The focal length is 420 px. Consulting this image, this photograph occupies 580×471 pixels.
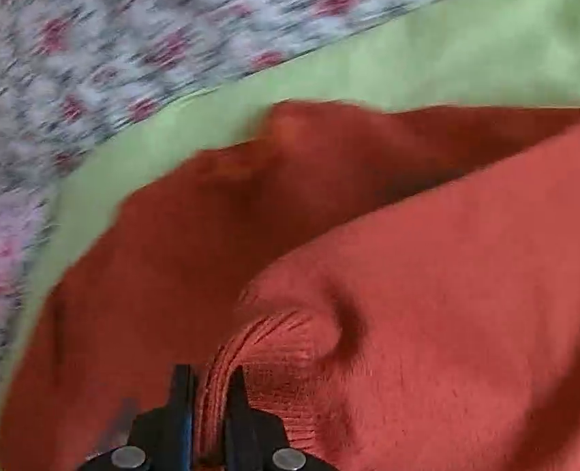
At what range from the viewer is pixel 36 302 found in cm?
47.4

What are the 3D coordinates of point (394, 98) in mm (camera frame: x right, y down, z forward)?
(87, -109, 318)

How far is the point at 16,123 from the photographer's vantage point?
44.8cm

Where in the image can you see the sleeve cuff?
(268,357)

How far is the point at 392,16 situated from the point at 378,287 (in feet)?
0.966

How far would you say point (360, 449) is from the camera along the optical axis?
123 mm

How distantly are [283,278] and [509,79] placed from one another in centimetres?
24.8

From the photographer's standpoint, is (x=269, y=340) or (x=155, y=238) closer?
(x=269, y=340)

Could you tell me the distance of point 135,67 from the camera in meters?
0.392

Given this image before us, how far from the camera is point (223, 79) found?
403 millimetres

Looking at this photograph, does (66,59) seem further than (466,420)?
Yes

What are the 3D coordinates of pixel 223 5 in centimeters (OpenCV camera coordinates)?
(-4.9, -20.4, 32.7)

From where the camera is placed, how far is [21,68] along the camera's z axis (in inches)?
14.71

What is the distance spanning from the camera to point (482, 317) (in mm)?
140

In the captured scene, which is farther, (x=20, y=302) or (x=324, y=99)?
(x=20, y=302)

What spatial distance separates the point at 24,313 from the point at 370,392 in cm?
52.8

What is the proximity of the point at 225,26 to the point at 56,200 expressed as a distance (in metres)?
0.354

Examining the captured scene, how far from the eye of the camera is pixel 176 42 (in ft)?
1.200
